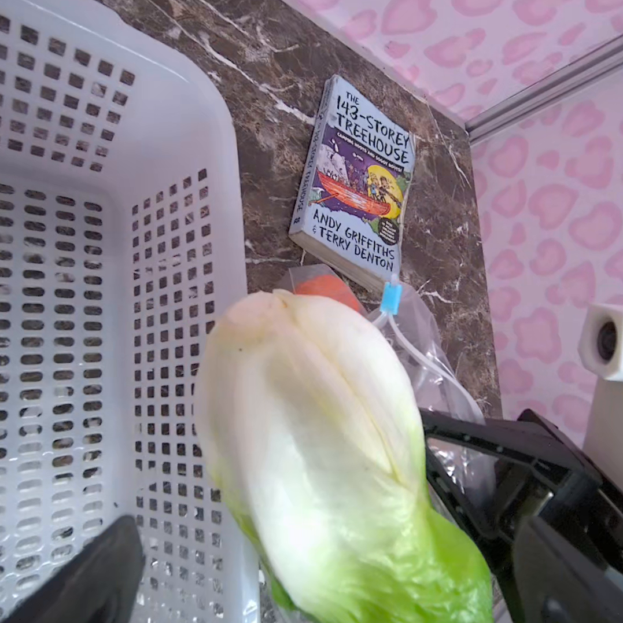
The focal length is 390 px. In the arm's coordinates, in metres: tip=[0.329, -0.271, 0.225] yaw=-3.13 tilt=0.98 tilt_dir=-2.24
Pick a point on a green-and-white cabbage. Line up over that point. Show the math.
Green-and-white cabbage: at (324, 451)
Spot straight below the gripper: (90, 465)
Gap right in the picture ~ 0.027 m
Gap up in the picture ~ 0.017 m
Picture right, in the arm's axes = (cos(yaw), sin(yaw)) = (cos(-3.13), sin(-3.13)) = (-1.000, -0.012)
Picture up, in the arm's axes = (-sin(yaw), cos(yaw)) = (0.012, -1.000)
Move = gap right * picture right + gap up * picture up = 0.027 * (-1.000, -0.012) + 0.017 * (0.012, -1.000) = (-0.027, -0.017) m
New position = tip + move = (0.329, -0.271) + (-0.027, -0.017) = (0.302, -0.288) m
Length of the move = sqrt((-0.027)**2 + (-0.017)**2) = 0.032 m
Lined up before the move (within 0.02 m)? 0.032 >= 0.02, so no
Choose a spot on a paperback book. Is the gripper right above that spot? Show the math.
Paperback book: at (354, 180)
Spot straight below the gripper: (90, 465)
Gap right in the picture ~ 0.215 m
Gap up in the picture ~ 0.260 m
Picture right, in the arm's axes = (cos(yaw), sin(yaw)) = (cos(-3.13), sin(-3.13)) = (-1.000, -0.012)
Picture up, in the arm's axes = (-sin(yaw), cos(yaw)) = (0.012, -1.000)
Move = gap right * picture right + gap up * picture up = 0.215 * (-1.000, -0.012) + 0.260 * (0.012, -1.000) = (-0.212, -0.263) m
New position = tip + move = (0.329, -0.271) + (-0.212, -0.263) = (0.117, -0.534) m
Length of the move = sqrt((-0.212)**2 + (-0.263)**2) = 0.338 m
Lined up (within 0.02 m)? 0.338 >= 0.02, so no
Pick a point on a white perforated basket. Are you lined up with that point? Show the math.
White perforated basket: at (175, 120)
Spot straight below the gripper: (90, 465)
Gap right in the picture ~ 0.002 m
Gap up in the picture ~ 0.183 m
Picture right, in the arm's axes = (cos(yaw), sin(yaw)) = (cos(-3.13), sin(-3.13)) = (-1.000, -0.012)
Picture up, in the arm's axes = (-sin(yaw), cos(yaw)) = (0.012, -1.000)
Move = gap right * picture right + gap up * picture up = 0.002 * (-1.000, -0.012) + 0.183 * (0.012, -1.000) = (0.000, -0.183) m
New position = tip + move = (0.329, -0.271) + (0.000, -0.183) = (0.329, -0.454) m
Length of the move = sqrt(0.000**2 + (-0.183)**2) = 0.183 m
Lined up (within 0.02 m)? 0.183 >= 0.02, so no
